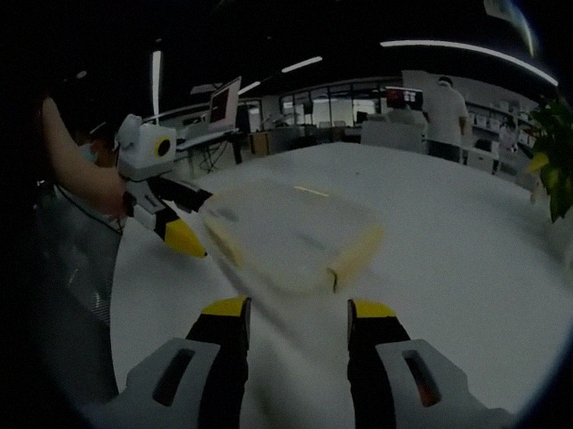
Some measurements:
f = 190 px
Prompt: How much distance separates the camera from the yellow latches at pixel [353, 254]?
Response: The depth of the yellow latches at pixel [353, 254] is 10.9 cm.

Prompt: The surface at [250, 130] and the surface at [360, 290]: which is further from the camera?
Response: Of the pair the surface at [250, 130] and the surface at [360, 290], the one farther out is the surface at [250, 130].

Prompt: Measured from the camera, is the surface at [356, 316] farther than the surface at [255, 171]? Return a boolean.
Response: false

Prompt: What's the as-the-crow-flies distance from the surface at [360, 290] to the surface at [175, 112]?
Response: The segment joining the surface at [360, 290] and the surface at [175, 112] has a length of 669.6 cm.

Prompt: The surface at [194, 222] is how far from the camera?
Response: The estimated depth of the surface at [194, 222] from the camera is 32.6 cm.

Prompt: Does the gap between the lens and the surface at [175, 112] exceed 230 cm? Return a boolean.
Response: true

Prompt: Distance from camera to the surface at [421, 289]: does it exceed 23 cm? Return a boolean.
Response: false

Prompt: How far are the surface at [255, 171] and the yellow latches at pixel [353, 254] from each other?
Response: In the real scene, the surface at [255, 171] and the yellow latches at pixel [353, 254] are separated by 55.1 cm, point to point.

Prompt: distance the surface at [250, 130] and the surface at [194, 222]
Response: Going straight from the surface at [250, 130] to the surface at [194, 222] covers 581.6 cm.

